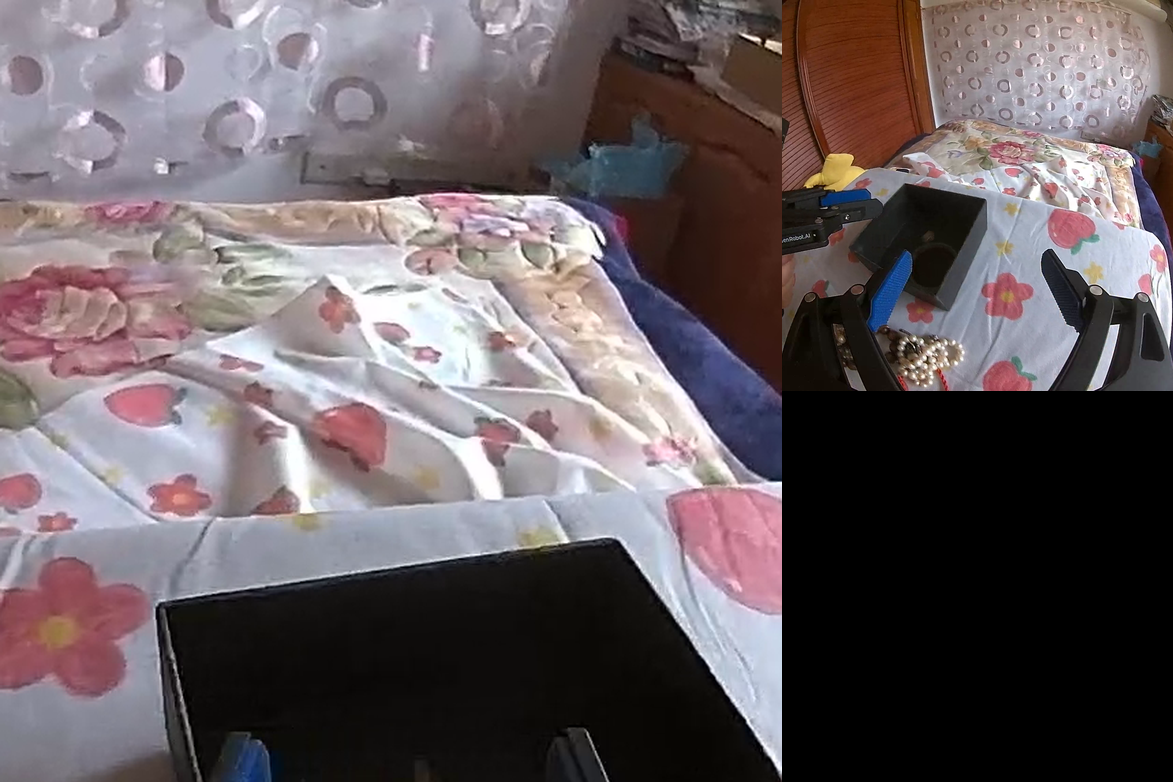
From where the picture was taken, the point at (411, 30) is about 1.90 metres away.
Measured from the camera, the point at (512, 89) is 2.04 metres away.
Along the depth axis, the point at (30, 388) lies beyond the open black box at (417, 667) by 0.58 metres.
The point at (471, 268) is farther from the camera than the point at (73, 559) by 0.93 metres.
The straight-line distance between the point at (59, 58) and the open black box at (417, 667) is 1.84 metres.
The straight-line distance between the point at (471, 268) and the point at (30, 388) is 0.64 metres.
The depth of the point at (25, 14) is 1.59 metres.
